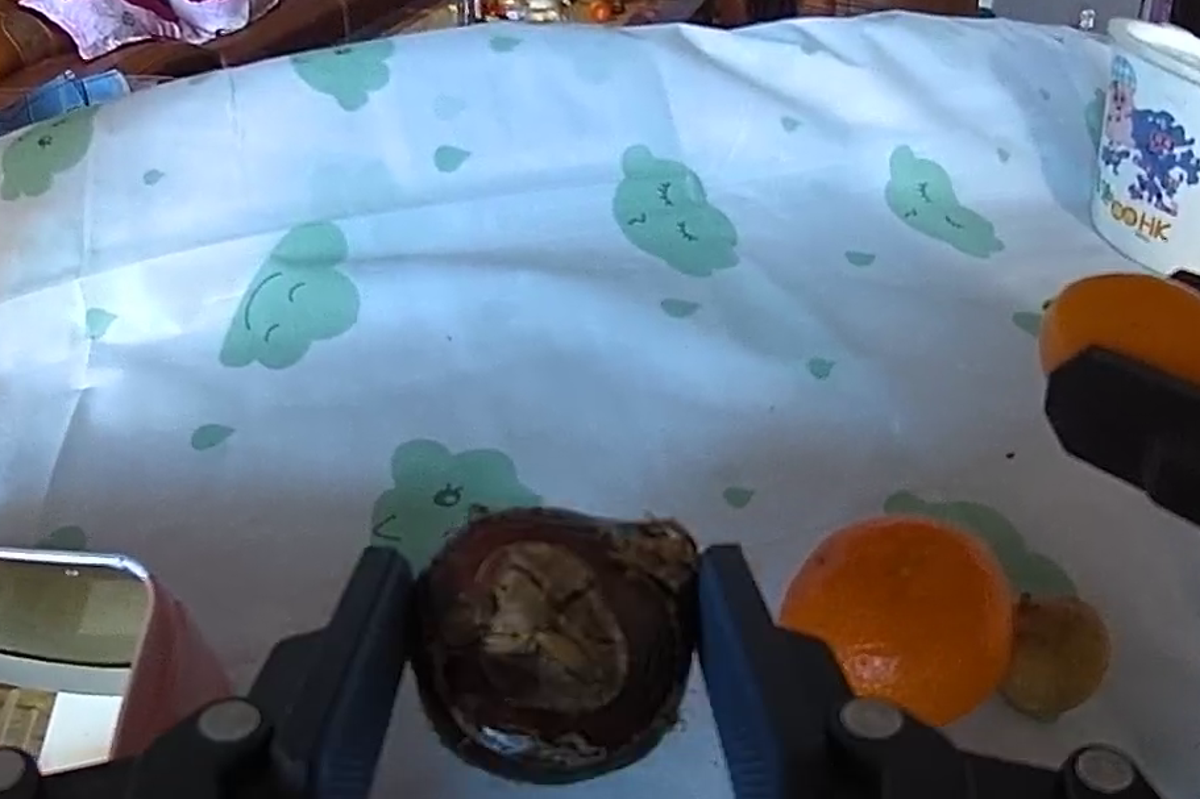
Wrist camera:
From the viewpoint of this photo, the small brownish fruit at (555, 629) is four inches away.
